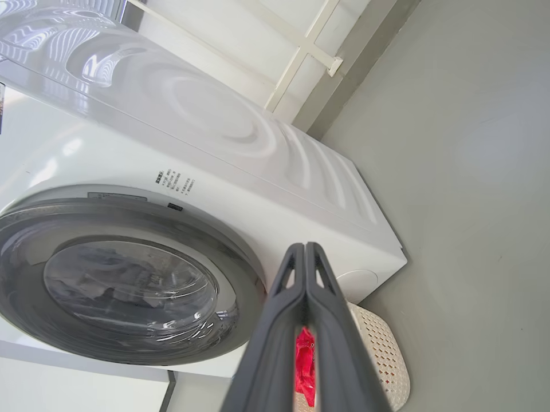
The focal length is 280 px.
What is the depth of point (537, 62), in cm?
53.5
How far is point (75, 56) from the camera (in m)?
0.433
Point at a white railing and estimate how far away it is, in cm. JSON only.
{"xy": [302, 39], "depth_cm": 117.5}
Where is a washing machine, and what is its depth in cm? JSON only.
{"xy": [129, 192], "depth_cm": 42.3}
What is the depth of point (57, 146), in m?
0.367
